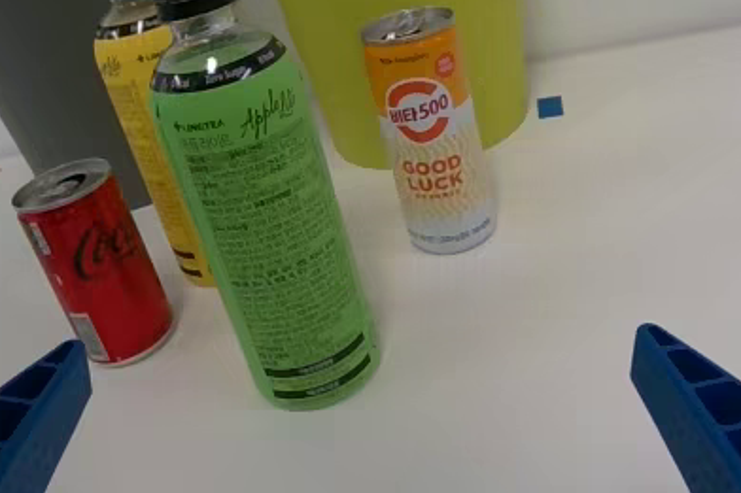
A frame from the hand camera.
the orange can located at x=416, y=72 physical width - 5.0 cm
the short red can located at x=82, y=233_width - 4.9 cm
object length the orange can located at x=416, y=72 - 13.8 cm
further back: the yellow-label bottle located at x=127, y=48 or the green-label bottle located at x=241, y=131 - the yellow-label bottle
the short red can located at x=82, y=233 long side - 11.4 cm
